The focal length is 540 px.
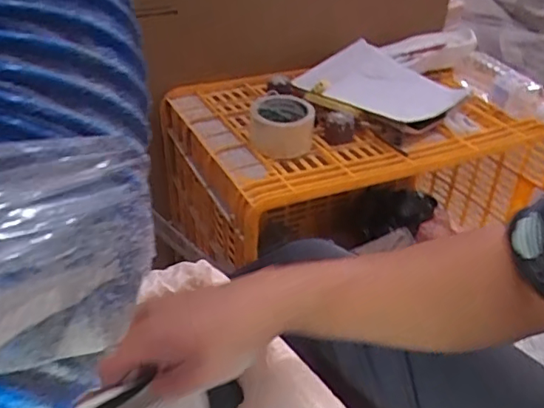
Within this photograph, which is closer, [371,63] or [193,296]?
[193,296]

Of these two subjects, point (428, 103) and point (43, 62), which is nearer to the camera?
point (43, 62)

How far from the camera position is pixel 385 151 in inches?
31.49

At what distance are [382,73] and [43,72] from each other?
3.093 feet

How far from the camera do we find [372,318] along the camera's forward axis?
0.40 m

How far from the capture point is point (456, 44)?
1074 mm

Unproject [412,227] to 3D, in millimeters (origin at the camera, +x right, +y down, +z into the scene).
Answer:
(326, 54, 1253)

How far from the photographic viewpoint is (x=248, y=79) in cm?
104.2

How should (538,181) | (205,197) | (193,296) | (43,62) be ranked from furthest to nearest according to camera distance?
(538,181)
(205,197)
(193,296)
(43,62)

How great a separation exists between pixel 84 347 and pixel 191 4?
38.90 inches

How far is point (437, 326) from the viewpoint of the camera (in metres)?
0.41

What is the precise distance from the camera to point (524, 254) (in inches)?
15.64

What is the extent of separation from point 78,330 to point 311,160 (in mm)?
670

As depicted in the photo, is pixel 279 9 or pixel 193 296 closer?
pixel 193 296

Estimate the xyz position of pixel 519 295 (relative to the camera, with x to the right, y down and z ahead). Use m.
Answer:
(0.190, 0.070, 0.413)

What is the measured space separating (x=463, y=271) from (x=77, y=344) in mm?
318

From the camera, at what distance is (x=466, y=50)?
1072 millimetres

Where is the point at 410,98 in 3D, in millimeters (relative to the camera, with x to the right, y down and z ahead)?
(274, -208, 1063)

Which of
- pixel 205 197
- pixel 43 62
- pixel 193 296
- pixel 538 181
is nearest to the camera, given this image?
pixel 43 62

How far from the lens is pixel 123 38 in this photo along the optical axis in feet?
0.68

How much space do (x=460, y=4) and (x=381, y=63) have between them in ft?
3.11

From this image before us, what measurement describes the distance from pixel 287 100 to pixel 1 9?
0.69 m

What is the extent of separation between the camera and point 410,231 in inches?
48.79
